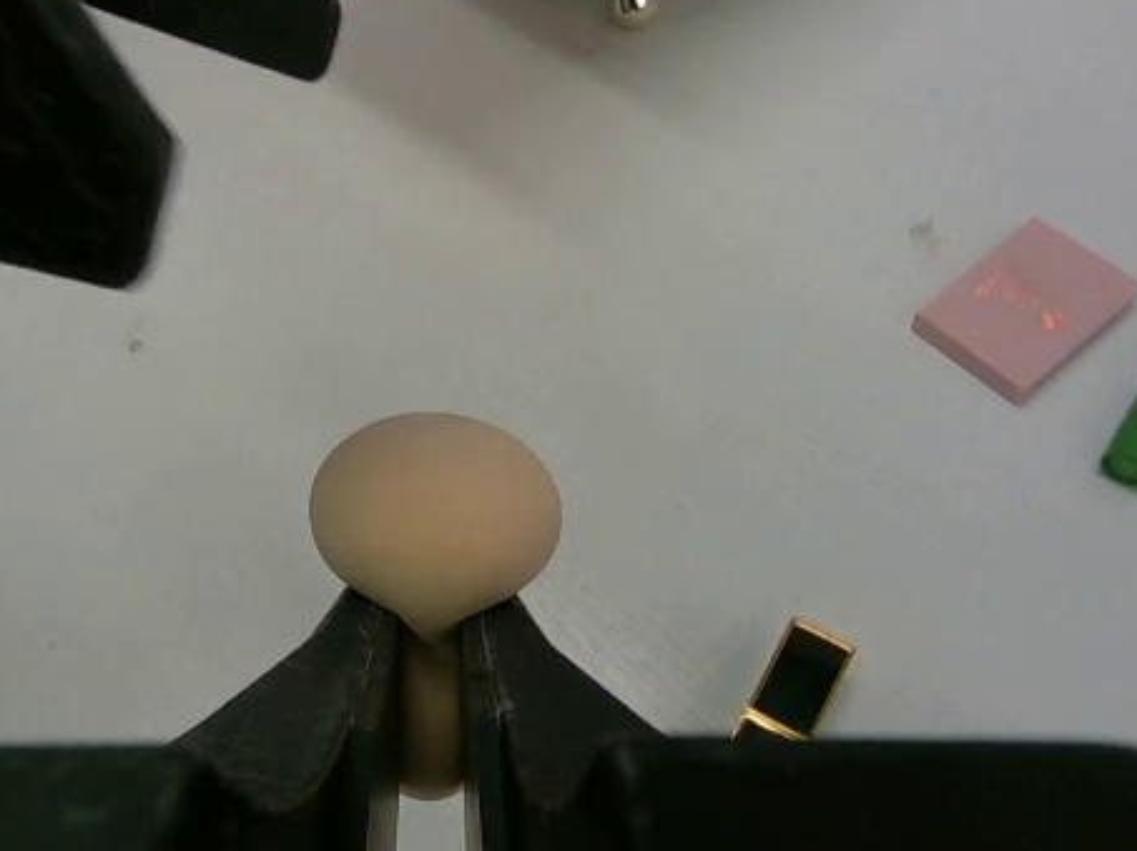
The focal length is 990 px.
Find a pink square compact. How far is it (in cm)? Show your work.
Pixel: (1037, 297)
Edges: (983, 259), (1071, 355)
Size in the image = √((1071 − 983)² + (355 − 259)²) = 130 px
True size ≈ 5.2 cm
Depth = focal length × true size / size in the image = 990 × 5.2 / 130 = 39.6 cm
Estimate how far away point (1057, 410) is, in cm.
37.7
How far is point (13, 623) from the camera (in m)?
0.397
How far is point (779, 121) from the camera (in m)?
0.468
